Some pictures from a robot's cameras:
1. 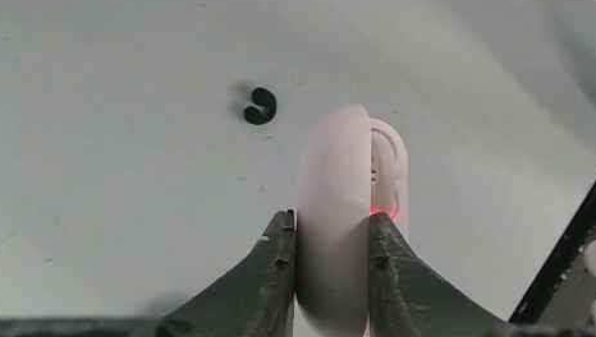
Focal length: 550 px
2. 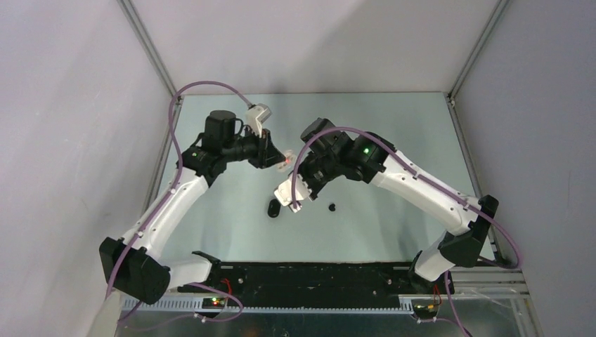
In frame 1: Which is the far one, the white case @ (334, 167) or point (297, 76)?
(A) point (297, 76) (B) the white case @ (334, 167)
(A) point (297, 76)
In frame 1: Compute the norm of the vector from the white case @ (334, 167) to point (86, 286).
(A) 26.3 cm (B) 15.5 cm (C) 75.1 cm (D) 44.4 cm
(A) 26.3 cm
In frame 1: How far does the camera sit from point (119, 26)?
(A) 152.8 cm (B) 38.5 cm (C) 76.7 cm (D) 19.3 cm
(B) 38.5 cm
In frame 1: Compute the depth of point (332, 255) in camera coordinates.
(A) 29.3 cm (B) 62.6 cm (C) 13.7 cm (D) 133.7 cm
(C) 13.7 cm
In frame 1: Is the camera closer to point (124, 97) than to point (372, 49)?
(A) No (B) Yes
(B) Yes
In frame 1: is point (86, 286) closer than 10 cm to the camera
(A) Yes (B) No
(B) No
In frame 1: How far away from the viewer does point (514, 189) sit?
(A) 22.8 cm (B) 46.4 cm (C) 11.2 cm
(B) 46.4 cm
